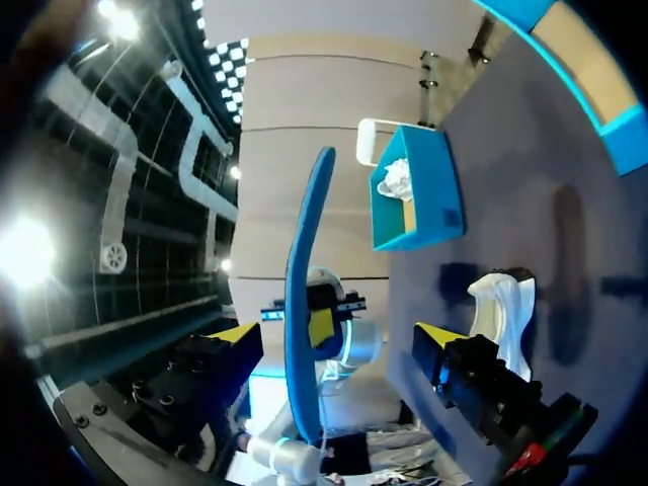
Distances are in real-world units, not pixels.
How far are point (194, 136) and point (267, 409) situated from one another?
540.0cm

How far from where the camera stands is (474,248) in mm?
422

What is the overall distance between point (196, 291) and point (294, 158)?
4.668 m

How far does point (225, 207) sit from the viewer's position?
5.216 metres

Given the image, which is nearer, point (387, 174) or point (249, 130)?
point (387, 174)

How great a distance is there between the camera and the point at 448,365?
72 mm

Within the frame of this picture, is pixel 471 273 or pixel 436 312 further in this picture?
pixel 436 312

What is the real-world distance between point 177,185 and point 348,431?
561.0cm

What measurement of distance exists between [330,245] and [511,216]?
1.617m

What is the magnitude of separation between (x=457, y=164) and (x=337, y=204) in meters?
1.545

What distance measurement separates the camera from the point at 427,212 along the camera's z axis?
1.476ft

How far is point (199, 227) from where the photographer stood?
4.662 m

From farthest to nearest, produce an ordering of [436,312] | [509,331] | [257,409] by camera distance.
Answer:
[257,409] → [436,312] → [509,331]

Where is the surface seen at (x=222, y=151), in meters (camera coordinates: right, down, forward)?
(-3.084, -2.593, 4.633)

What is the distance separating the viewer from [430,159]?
1.549 feet

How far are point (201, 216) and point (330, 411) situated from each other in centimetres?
521.2

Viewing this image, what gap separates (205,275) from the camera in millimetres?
4917

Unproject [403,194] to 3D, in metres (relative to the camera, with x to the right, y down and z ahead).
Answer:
(0.229, -0.190, 0.709)

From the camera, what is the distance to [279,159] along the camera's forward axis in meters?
1.829

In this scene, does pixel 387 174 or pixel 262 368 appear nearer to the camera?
pixel 387 174

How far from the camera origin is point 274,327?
1883 millimetres

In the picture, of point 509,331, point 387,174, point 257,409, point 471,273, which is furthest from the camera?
point 257,409

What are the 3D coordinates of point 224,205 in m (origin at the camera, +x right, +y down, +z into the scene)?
(-3.127, -1.204, 5.171)
